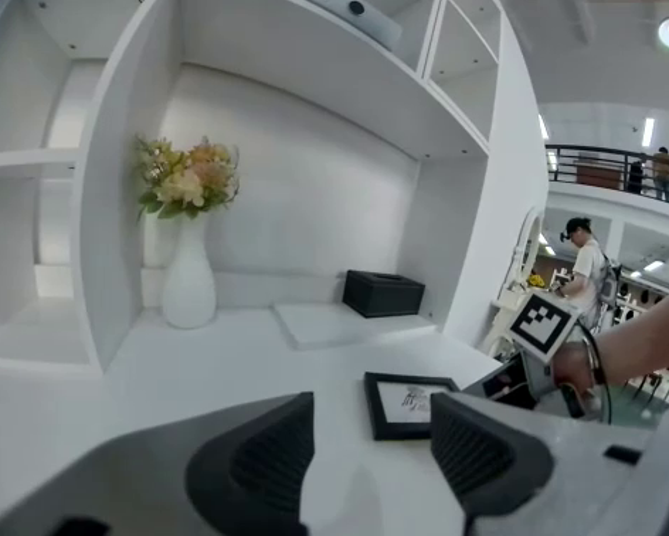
1. So how far away from us is point x=506, y=246 in this picture? [inches] Return JSON.
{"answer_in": 44.3}
2. What's the depth to point x=325, y=139? [inches] Return JSON.
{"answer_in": 19.8}
3. Where along the depth axis is point x=373, y=420, counting from the camera? [inches] Return JSON.
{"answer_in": 8.4}
